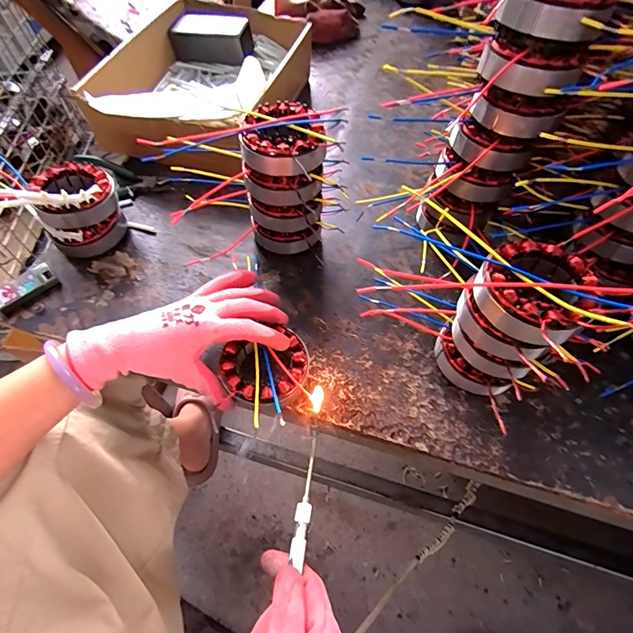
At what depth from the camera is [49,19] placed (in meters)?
1.01

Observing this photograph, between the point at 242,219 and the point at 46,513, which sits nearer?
the point at 46,513

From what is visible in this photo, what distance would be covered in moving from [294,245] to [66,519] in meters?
0.36

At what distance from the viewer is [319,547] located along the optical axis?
0.80 metres

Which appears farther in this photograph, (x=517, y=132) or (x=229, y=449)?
(x=229, y=449)

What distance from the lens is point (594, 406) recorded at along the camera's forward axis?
40.2 centimetres

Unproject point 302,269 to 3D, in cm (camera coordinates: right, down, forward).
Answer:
(-1.8, -5.9, 49.0)

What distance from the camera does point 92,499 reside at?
39.3cm

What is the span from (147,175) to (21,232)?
0.73 meters

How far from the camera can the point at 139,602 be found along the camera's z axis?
0.39 m

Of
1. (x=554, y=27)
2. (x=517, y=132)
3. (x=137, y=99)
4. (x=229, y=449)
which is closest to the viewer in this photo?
(x=554, y=27)

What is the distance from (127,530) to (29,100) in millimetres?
1150

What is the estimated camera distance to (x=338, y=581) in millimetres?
775

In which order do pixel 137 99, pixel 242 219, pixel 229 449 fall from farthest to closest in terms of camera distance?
pixel 229 449, pixel 242 219, pixel 137 99

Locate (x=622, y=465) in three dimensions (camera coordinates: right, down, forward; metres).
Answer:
(0.289, 0.141, 0.369)

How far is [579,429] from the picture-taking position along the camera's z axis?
15.29 inches

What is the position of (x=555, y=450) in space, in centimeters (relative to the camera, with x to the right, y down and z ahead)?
(23.1, 12.9, 37.8)

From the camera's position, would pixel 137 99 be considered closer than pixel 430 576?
Yes

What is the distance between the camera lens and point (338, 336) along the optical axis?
1.448 ft

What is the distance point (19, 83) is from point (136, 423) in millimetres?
1116

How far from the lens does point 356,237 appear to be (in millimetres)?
517

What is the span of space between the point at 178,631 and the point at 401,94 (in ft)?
2.82

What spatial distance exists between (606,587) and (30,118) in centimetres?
170.5
